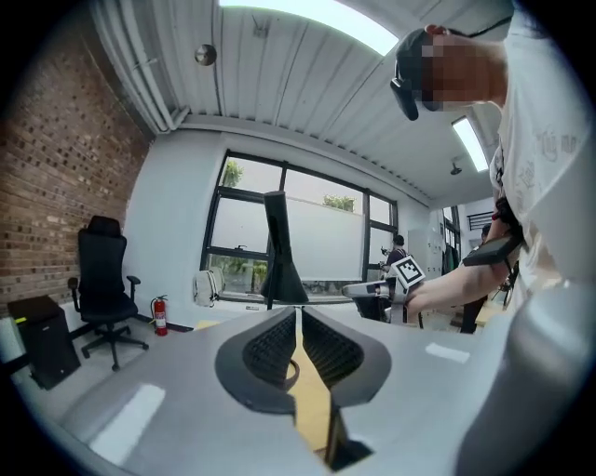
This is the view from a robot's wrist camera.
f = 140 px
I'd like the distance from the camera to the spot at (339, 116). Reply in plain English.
It's 1.45 metres away.
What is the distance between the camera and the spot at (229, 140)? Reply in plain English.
I'd say 1.67 metres.
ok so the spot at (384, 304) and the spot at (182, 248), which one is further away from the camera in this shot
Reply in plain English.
The spot at (182, 248), it's more distant.
